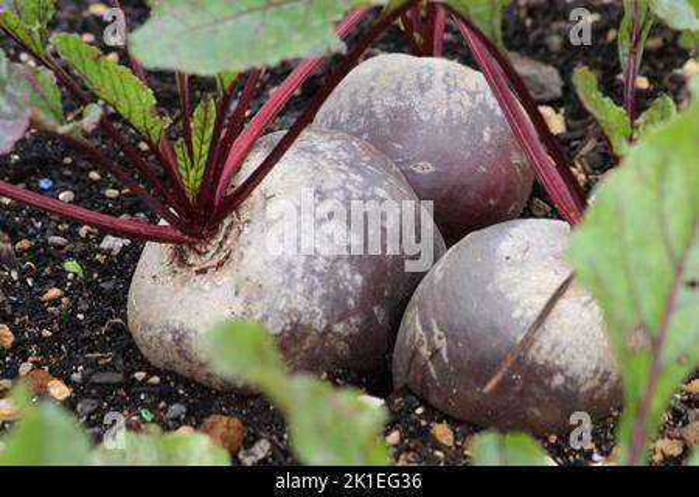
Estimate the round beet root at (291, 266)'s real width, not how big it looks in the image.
approximately 3.4 inches
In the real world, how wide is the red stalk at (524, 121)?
approximately 0.3 inches
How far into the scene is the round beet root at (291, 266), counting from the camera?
approximately 18.6 inches
